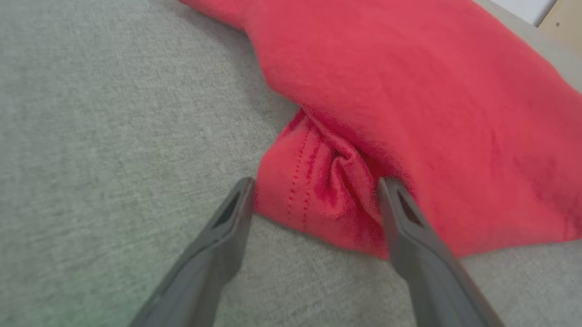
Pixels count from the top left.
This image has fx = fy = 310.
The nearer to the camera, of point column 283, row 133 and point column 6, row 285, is point column 6, row 285.
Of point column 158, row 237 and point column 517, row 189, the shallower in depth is point column 158, row 237.
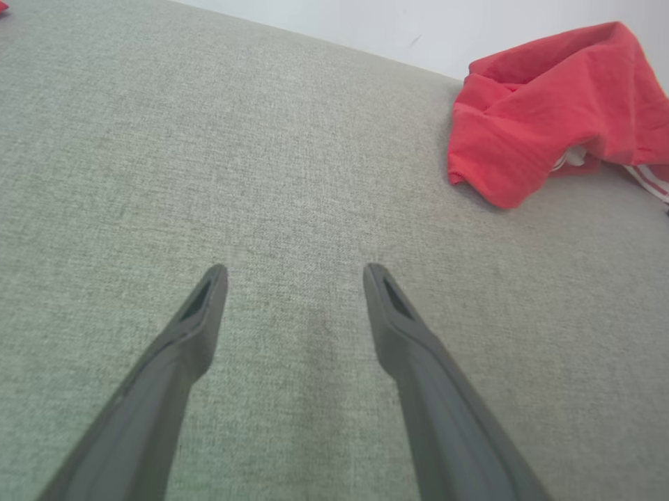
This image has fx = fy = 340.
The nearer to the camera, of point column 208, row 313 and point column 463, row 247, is point column 208, row 313.
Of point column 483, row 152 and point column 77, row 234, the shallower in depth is point column 77, row 234.
